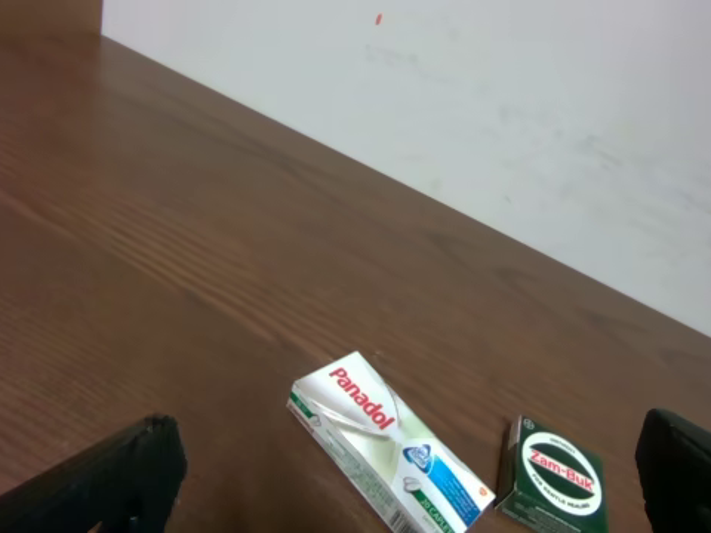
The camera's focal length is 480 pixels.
<question>What's the camera depth reading for pixel column 633, row 159, in mm?</question>
<answer>519 mm from the camera.</answer>
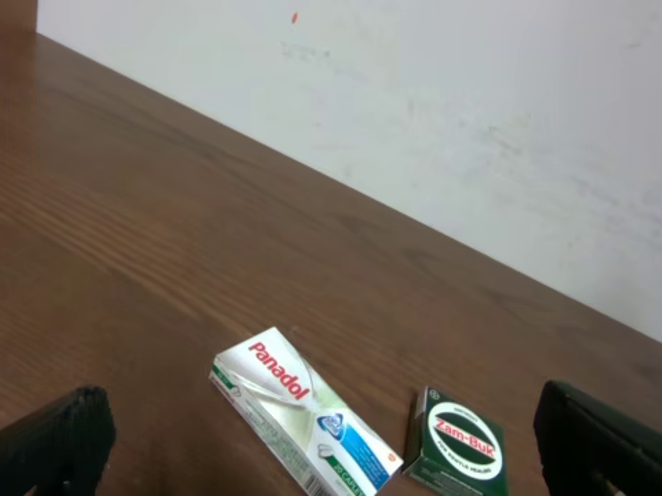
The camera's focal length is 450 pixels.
<question>What's the camera depth reading for pixel column 435, row 317, in mm?</question>
<answer>449 mm from the camera.</answer>
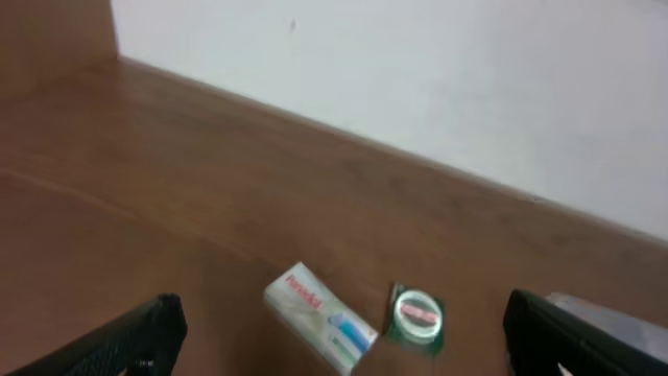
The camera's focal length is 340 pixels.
<question>What's the camera depth reading for pixel column 186, row 16, in mm?</question>
<answer>614 mm from the camera.</answer>
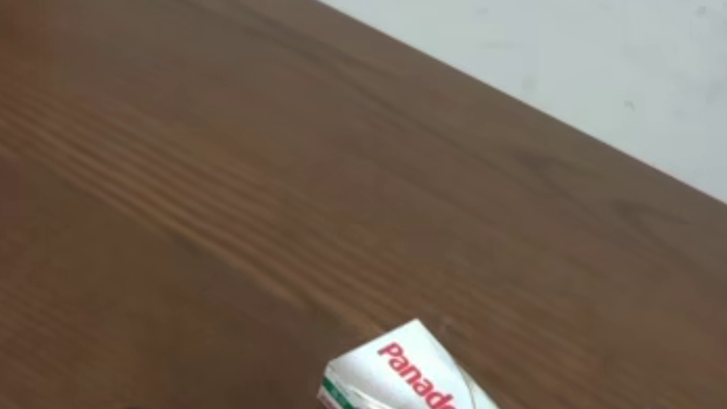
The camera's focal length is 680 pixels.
<question>What's the camera depth reading for pixel column 193, row 315, in mm?</question>
<answer>319 mm from the camera.</answer>
